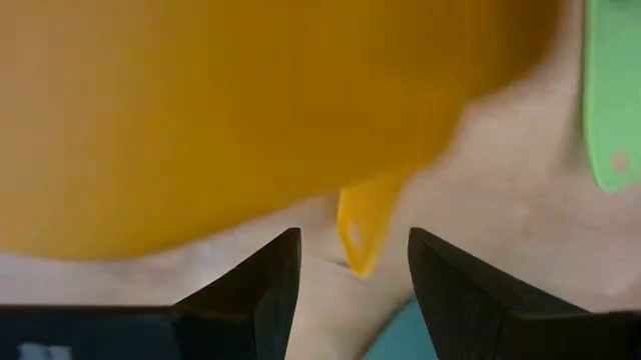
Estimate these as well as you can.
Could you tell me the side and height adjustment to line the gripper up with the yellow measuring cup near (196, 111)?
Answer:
Adjust 48 mm left and 43 mm up.
